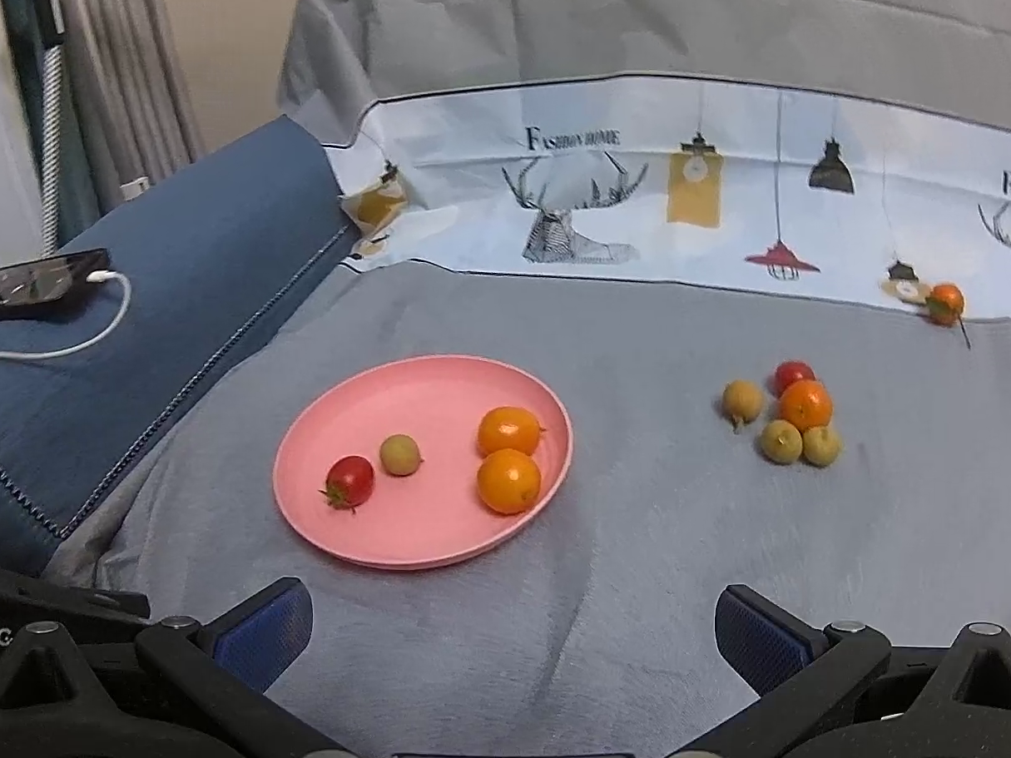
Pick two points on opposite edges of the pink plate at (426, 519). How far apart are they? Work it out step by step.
Physical size ≈ 19.4 cm
Edges: (279, 506), (568, 418)
Size in the image = √((568 - 279)² + (506 - 418)²) = 302 px
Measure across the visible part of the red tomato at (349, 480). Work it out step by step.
Physical size ≈ 3.4 cm
Edges: (343, 508), (356, 456)
Size in the image = √((356 - 343)² + (508 - 456)²) = 54 px
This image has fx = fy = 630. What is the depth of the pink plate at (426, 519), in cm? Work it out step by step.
Distance = focal length · physical size / size in the image = 630 · 19.4 / 302 = 40.5 cm
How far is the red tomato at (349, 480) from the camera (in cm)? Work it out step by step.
Distance = focal length · physical size / size in the image = 630 · 3.4 / 54 = 39.7 cm
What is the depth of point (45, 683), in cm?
6.8
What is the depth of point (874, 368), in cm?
44.7
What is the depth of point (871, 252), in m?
0.571
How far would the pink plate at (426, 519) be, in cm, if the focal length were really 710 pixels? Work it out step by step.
Distance = focal length · physical size / size in the image = 710 · 19.4 / 302 = 45.6 cm
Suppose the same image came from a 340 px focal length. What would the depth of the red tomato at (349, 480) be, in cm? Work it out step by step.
Distance = focal length · physical size / size in the image = 340 · 3.4 / 54 = 21.4 cm
